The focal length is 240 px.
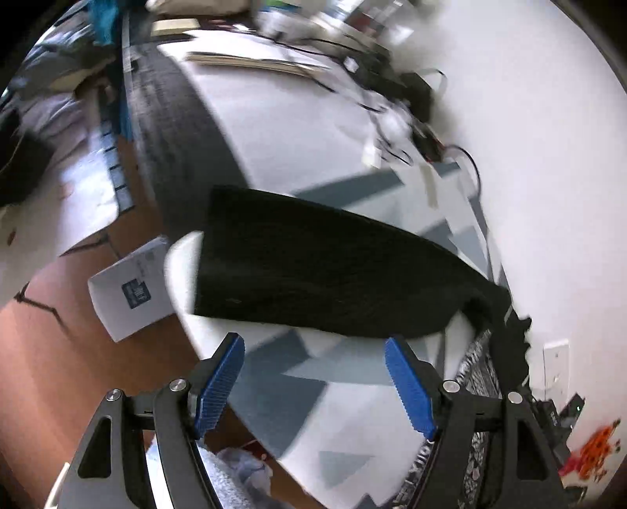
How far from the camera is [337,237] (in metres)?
0.178

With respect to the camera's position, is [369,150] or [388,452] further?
[369,150]

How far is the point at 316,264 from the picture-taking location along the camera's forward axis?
6.60 inches

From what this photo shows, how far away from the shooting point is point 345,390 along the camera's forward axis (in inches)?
6.62

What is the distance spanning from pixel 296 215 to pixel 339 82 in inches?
10.54

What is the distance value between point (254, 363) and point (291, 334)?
1.30 inches

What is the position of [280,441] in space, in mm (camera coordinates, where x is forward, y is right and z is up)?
(135, -23, -118)

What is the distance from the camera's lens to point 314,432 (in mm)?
146

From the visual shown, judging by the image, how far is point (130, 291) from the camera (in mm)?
534

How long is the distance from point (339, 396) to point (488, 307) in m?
0.265

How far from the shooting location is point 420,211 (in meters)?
0.268

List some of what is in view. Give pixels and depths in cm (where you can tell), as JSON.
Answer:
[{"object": "table", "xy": [274, 129], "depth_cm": 18.7}, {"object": "sweater", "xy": [505, 325]}, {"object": "white booklet", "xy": [131, 288], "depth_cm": 53.6}]

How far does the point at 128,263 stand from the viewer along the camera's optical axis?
1.763ft

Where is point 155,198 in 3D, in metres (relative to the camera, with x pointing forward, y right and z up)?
(0.153, -0.124, 0.057)

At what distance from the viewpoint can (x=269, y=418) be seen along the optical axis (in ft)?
0.451

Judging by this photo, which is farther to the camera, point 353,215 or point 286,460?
point 353,215

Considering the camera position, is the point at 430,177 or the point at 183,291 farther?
the point at 430,177

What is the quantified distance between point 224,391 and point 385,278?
155 millimetres
